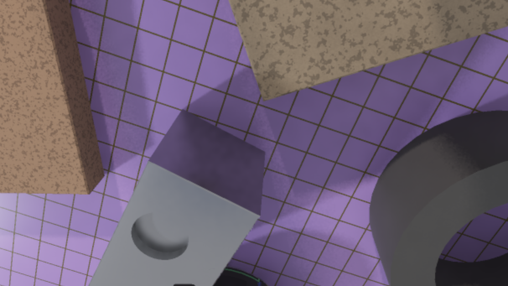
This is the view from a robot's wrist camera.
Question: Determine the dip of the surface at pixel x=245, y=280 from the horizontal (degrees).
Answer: 90

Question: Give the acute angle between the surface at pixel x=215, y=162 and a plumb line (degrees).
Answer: 0

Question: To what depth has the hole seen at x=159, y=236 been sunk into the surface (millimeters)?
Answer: 5

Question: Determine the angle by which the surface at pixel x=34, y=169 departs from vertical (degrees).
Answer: 90

